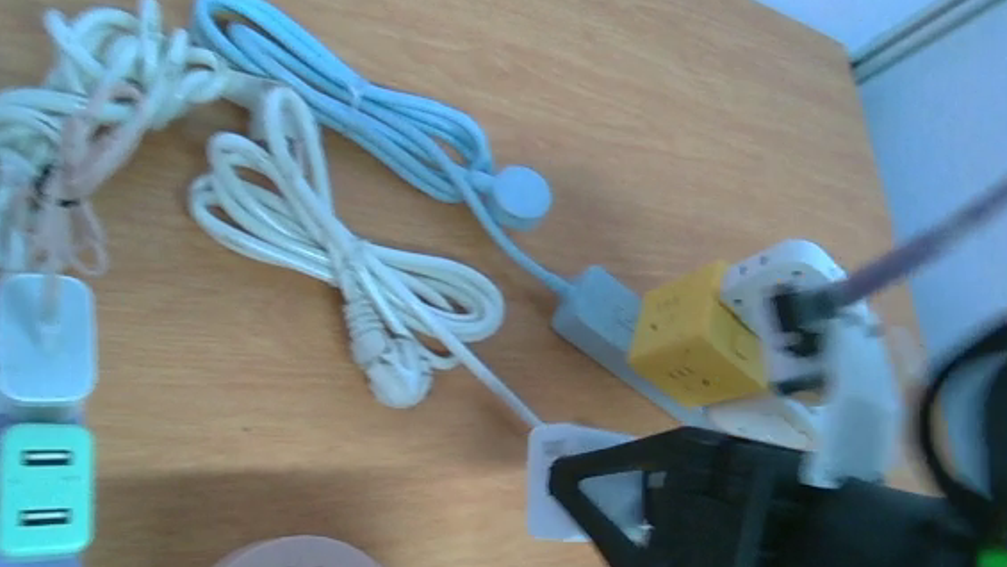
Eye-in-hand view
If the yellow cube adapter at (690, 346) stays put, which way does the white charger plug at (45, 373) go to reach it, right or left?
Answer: right
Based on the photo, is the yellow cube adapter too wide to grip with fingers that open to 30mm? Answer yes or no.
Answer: yes
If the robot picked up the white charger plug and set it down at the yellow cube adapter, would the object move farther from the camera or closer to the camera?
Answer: farther
